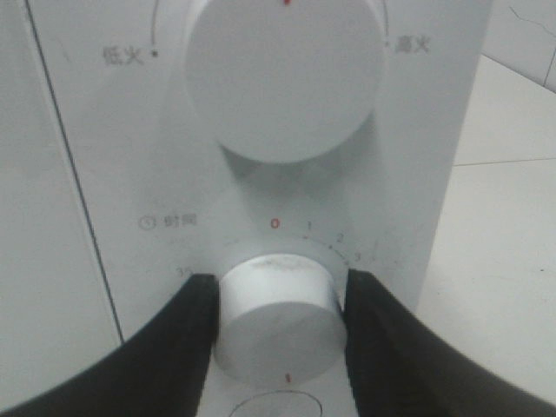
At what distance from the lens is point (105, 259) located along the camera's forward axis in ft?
0.377

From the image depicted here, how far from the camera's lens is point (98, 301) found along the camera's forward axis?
0.122 metres

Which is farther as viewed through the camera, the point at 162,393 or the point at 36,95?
the point at 36,95

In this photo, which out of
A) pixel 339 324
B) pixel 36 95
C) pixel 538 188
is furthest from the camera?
pixel 538 188

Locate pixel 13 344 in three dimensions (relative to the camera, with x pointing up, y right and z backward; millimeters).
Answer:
(-44, -77, -127)

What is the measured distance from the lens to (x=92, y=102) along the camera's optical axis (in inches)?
3.65

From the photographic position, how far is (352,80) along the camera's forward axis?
80 mm

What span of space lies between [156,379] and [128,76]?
5.9 cm

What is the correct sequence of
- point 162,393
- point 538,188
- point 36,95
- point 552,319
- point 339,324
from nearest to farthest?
point 162,393, point 36,95, point 339,324, point 552,319, point 538,188

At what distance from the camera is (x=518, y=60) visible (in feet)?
2.176

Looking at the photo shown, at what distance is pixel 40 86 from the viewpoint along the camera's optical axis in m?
0.090

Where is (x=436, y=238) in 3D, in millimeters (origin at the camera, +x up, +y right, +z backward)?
(-35, 120, -332)

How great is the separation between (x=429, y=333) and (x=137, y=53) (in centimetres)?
8.1

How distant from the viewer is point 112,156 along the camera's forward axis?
100 mm

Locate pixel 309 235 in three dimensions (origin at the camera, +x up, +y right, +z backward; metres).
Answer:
(-0.012, 0.009, -0.120)

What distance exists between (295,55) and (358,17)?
0.040 feet

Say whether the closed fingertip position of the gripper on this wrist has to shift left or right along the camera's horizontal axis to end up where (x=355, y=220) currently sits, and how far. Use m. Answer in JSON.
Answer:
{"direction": "right", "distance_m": 0.021}

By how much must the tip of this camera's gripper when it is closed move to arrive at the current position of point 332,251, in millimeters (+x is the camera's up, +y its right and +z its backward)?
(14, 15, -3)

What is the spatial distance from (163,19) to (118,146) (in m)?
0.030

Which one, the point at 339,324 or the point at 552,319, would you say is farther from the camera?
the point at 552,319

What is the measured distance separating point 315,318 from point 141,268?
49mm

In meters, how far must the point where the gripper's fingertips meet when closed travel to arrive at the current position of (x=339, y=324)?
0.017

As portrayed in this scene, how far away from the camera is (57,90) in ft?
0.298

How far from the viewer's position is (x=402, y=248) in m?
0.127

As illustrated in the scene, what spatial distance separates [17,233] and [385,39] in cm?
9.8

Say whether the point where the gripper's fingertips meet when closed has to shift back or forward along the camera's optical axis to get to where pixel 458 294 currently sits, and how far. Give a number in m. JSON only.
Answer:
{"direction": "forward", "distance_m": 0.162}
